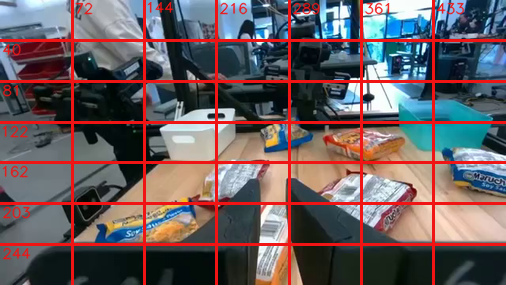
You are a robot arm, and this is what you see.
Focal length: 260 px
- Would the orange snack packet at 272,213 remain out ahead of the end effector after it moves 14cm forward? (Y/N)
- Y
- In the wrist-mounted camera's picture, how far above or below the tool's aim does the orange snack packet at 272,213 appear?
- Go 14.8cm down.
